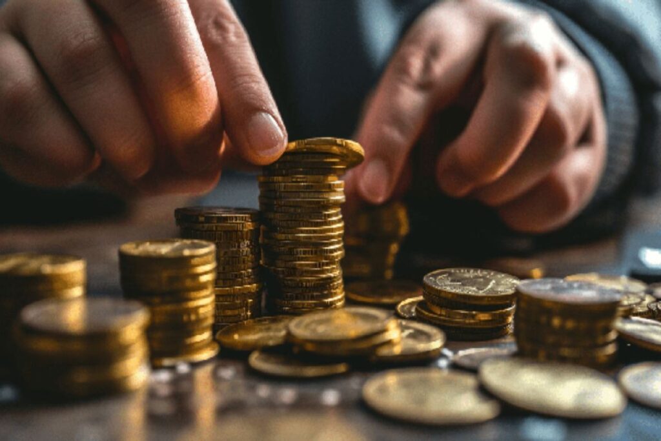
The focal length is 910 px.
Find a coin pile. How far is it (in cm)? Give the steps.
Location: (305, 224)
Edges: (296, 312), (314, 138)
Apparent size = √((314 - 296)² + (312 - 138)²) = 175 px
Physical size ≈ 3.8 cm
Distance from the camera = focal length · physical size / apparent size = 910 · 3.8 / 175 = 19.8 cm
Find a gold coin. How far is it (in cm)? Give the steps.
Location: (552, 387)
Edges: (479, 373), (626, 403)
Apparent size = √((626 - 479)² + (403 - 373)²) = 150 px
Physical size ≈ 2.6 cm
Distance from the camera = focal length · physical size / apparent size = 910 · 2.6 / 150 = 15.8 cm
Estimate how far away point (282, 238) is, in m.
0.20
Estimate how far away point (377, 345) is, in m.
0.17
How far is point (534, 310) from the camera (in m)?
0.17
